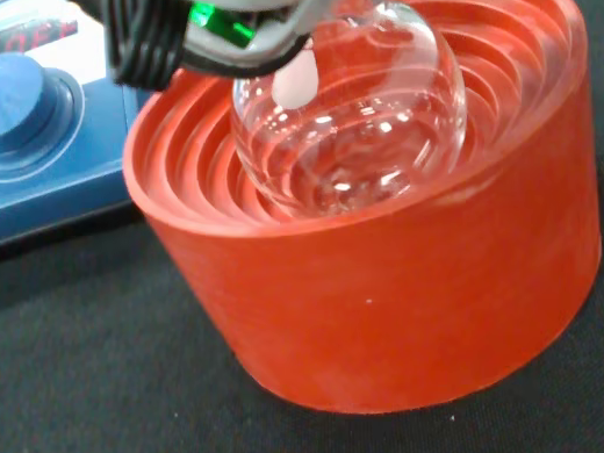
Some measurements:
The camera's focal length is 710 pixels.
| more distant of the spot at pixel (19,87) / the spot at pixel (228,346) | spot at pixel (19,87) |
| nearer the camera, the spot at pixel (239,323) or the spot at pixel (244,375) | spot at pixel (239,323) |
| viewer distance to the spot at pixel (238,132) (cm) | 14.7 |
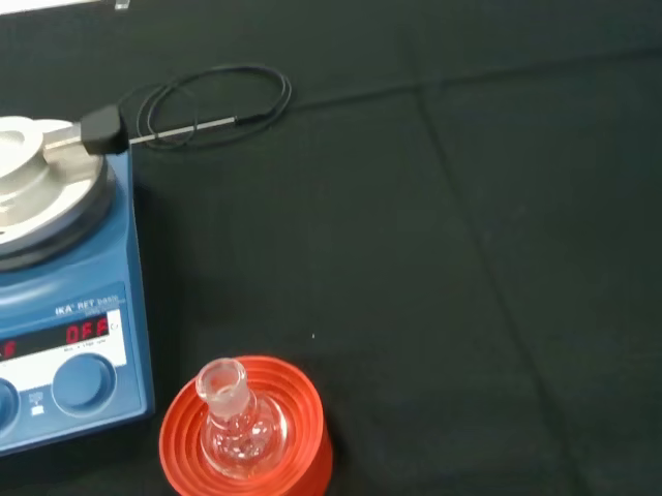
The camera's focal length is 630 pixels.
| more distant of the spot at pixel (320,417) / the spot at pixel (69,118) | spot at pixel (69,118) |
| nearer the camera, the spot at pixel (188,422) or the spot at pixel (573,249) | spot at pixel (188,422) |
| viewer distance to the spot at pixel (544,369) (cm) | 42.3 |
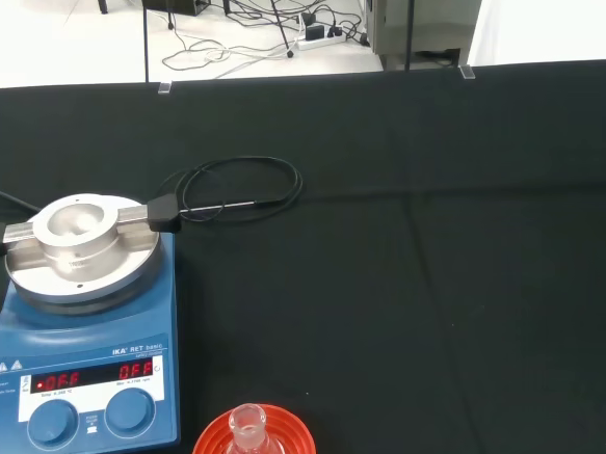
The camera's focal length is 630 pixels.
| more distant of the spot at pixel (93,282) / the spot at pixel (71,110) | spot at pixel (71,110) |
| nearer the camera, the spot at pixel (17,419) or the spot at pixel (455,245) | spot at pixel (17,419) |
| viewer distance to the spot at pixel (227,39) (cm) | 275.0 |
